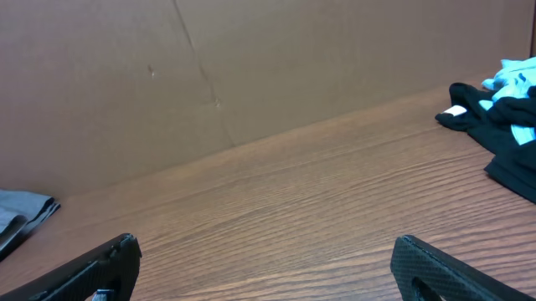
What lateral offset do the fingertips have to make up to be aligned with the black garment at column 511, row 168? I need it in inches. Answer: Should be 11.0 inches to the right.
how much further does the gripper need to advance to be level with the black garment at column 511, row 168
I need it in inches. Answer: 7.9 inches ahead.
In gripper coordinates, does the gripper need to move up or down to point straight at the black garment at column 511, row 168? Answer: It's down.
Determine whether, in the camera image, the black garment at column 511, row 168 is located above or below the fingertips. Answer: The black garment at column 511, row 168 appears above the fingertips in the camera image.
